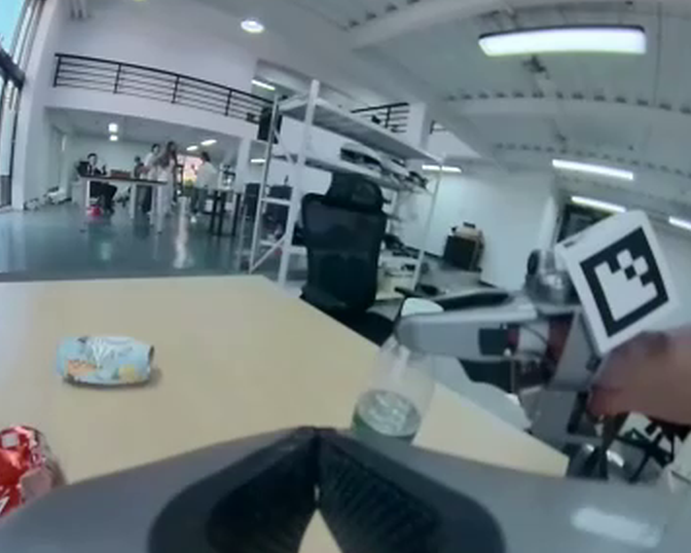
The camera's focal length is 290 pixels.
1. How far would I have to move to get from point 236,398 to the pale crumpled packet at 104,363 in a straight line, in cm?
The distance is about 19.3 cm.
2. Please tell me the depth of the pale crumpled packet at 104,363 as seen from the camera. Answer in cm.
It's roughly 30.7 cm from the lens.
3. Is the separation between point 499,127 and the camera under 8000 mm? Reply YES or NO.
YES
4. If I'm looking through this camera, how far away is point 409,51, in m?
It's 2.558 m away.
